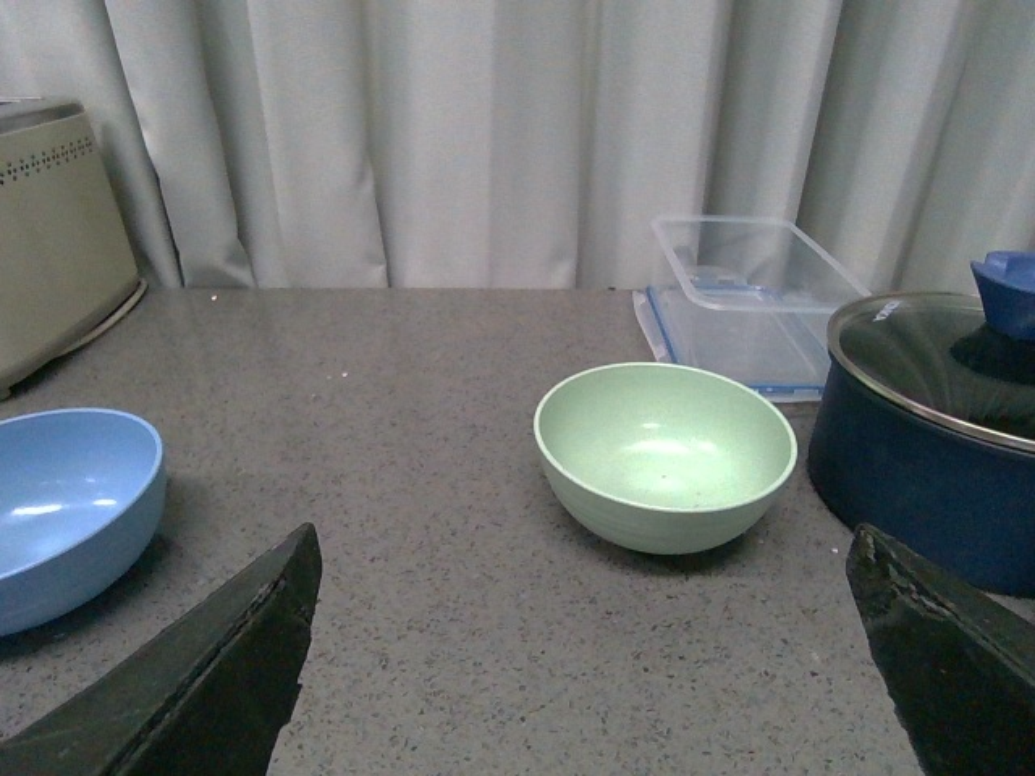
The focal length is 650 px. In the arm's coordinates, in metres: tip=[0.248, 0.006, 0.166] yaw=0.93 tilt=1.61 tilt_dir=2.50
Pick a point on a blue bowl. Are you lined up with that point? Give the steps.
Blue bowl: at (81, 469)
Going straight down, the gripper lands: below the picture
Offset right in the picture ≈ -0.261 m
Offset up in the picture ≈ 0.223 m
Picture right, in the arm's axes = (cos(yaw), sin(yaw)) = (cos(0.93), sin(0.93)) = (0.598, 0.802)
Picture up, in the arm's axes = (-sin(yaw), cos(yaw)) = (-0.802, 0.598)
Move = offset right × picture right + offset up × picture up = -0.261 × (0.598, 0.802) + 0.223 × (-0.802, 0.598) = (-0.335, -0.076) m
Target = tip + move = (0.248, 0.006) + (-0.335, -0.076) = (-0.087, -0.070) m
Distance to move = √((-0.335)² + (-0.076)²) = 0.344 m
Lined up (within 0.02 m)? 0.344 ≥ 0.02, so no
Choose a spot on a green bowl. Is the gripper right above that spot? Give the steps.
Green bowl: at (667, 456)
Going straight down, the gripper lands: below the picture
Offset right in the picture ≈ 0.079 m
Offset up in the picture ≈ 0.256 m
Picture right, in the arm's axes = (cos(yaw), sin(yaw)) = (cos(0.93), sin(0.93)) = (0.598, 0.802)
Picture up, in the arm's axes = (-sin(yaw), cos(yaw)) = (-0.802, 0.598)
Move = offset right × picture right + offset up × picture up = 0.079 × (0.598, 0.802) + 0.256 × (-0.802, 0.598) = (-0.158, 0.216) m
Target = tip + move = (0.248, 0.006) + (-0.158, 0.216) = (0.090, 0.222) m
Distance to move = √((-0.158)² + 0.216²) = 0.268 m
Lined up (within 0.02 m)? 0.268 ≥ 0.02, so no
